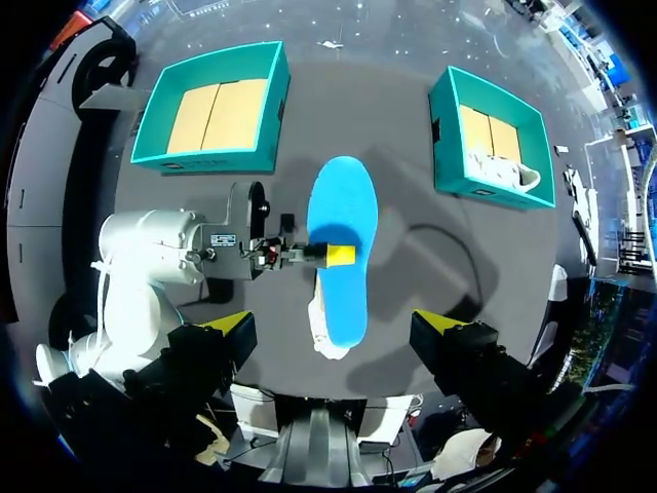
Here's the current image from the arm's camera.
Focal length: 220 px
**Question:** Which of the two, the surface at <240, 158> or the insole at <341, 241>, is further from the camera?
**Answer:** The surface at <240, 158>

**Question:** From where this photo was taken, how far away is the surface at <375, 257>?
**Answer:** Roughly 50.0 centimetres

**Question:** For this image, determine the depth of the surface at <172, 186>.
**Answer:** Roughly 48.7 centimetres

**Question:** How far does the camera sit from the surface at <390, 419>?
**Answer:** Roughly 74.3 centimetres

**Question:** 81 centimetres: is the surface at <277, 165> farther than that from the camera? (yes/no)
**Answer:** No

